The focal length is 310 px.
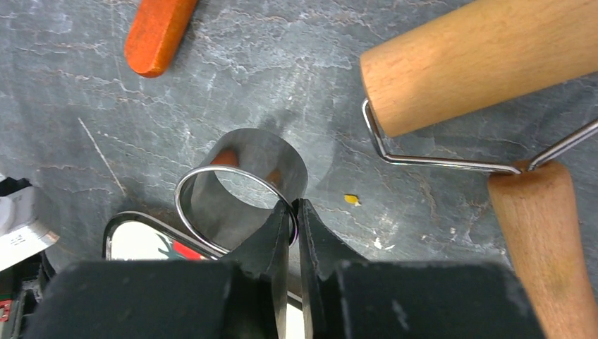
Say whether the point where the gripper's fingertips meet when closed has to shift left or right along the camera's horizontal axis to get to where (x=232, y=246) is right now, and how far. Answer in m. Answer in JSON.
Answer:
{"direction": "left", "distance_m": 0.033}

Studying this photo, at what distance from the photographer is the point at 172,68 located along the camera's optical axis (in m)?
0.193

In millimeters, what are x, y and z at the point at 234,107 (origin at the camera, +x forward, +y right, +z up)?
(188, -39, 39)

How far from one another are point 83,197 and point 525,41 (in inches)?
12.57

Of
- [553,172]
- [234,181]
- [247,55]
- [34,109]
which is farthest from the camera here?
[34,109]

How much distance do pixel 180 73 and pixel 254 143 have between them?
0.304ft

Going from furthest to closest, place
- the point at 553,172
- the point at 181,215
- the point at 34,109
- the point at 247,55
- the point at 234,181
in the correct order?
the point at 34,109 > the point at 234,181 > the point at 247,55 > the point at 181,215 > the point at 553,172

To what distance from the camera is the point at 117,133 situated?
0.747 feet

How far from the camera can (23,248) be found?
0.634 ft

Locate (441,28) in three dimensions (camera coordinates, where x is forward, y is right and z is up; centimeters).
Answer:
(11.2, 5.3, 5.3)

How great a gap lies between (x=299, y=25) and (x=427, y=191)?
0.367ft

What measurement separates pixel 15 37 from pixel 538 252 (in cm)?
35.9

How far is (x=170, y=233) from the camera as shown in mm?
223

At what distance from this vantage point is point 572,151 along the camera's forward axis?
0.138 metres

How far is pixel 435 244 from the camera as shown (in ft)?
0.570

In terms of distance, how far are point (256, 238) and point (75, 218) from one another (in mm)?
271

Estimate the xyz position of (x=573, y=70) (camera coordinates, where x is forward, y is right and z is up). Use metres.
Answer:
(0.102, 0.094, 0.034)

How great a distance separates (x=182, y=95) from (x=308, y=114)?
86 mm

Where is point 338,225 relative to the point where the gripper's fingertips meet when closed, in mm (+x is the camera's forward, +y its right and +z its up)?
(41, 27, -17)

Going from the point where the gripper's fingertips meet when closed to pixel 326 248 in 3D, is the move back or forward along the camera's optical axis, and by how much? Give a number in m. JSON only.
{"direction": "back", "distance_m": 0.064}

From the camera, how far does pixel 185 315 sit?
30mm

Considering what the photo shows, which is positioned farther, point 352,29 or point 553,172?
point 352,29

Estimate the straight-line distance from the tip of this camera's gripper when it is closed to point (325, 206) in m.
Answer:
0.044

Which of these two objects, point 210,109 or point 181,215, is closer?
point 181,215

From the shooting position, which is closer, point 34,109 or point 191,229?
point 191,229

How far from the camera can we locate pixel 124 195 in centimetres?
24.8

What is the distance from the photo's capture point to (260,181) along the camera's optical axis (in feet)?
0.410
